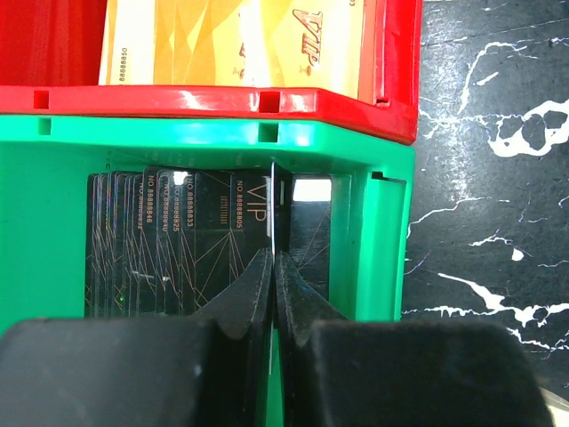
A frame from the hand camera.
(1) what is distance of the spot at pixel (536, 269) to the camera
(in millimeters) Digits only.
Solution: 174
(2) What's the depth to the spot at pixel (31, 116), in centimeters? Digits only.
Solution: 13.2
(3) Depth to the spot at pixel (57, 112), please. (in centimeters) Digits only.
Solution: 13.0
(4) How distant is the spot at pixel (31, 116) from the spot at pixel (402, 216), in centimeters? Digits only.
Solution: 15.5
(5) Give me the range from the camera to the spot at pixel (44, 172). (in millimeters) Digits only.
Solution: 161
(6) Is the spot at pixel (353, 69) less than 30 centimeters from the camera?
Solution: Yes
